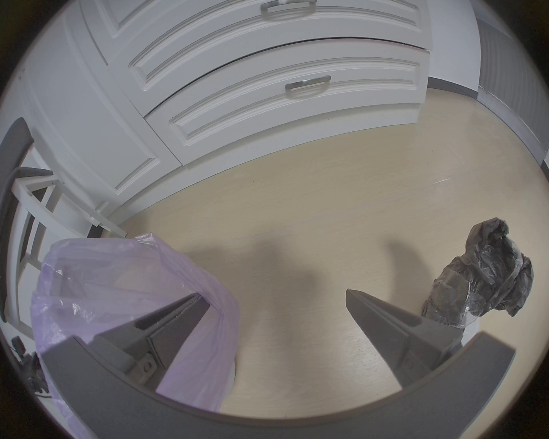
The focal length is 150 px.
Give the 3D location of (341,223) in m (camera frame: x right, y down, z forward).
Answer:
(0.120, 0.006, 0.253)

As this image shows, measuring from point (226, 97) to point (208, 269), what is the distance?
383 mm

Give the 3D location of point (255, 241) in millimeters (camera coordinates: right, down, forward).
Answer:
(-37, 42, 287)

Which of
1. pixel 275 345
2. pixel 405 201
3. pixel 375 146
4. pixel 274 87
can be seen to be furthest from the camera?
pixel 375 146

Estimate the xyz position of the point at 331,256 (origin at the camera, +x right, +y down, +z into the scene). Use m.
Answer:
(0.093, 0.060, 0.230)

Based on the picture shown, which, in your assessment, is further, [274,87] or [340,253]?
[274,87]

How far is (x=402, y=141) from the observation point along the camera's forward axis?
0.306 meters

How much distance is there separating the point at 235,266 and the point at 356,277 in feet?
0.695

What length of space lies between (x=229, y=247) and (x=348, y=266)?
22.6 cm

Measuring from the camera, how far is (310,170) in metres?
0.342

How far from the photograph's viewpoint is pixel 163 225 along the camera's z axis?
412mm

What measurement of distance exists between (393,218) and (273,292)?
0.819 ft

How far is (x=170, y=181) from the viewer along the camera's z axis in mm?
441

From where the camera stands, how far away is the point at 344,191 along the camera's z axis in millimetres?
283

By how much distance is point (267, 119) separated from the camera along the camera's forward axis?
12.83 inches

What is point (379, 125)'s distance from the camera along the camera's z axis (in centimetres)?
35.3

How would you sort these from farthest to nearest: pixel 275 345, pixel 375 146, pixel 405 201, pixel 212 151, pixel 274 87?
pixel 212 151
pixel 375 146
pixel 274 87
pixel 405 201
pixel 275 345

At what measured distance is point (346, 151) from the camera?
34.2 cm

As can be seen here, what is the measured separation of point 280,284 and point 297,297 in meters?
0.035

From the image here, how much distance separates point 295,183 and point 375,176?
0.181 meters

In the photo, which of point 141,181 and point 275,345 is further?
point 141,181

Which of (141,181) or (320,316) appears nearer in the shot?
(320,316)

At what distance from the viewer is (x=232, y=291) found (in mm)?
247
